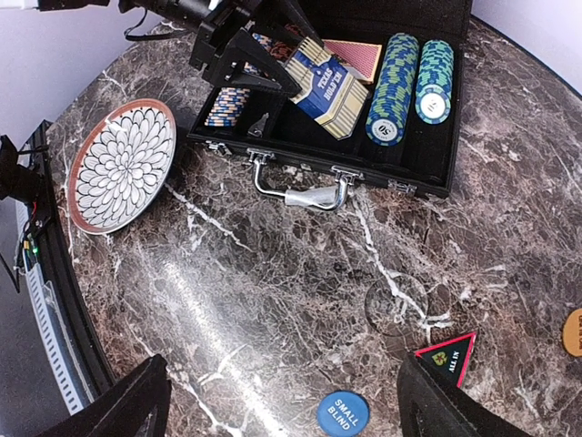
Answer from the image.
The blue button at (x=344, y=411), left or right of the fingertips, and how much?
5.6cm to the right
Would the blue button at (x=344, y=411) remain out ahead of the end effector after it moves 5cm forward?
Yes
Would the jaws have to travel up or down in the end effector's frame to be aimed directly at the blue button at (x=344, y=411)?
Down
